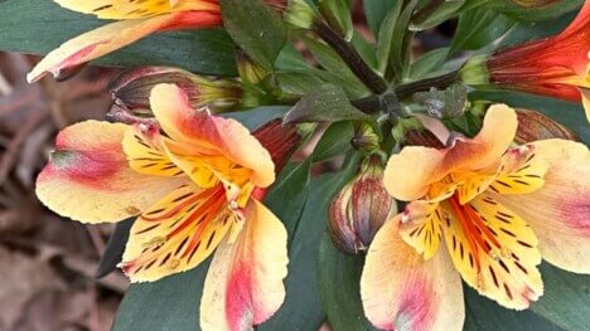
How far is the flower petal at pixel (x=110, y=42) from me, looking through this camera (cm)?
29.7 centimetres
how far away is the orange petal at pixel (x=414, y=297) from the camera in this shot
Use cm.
29.5 centimetres
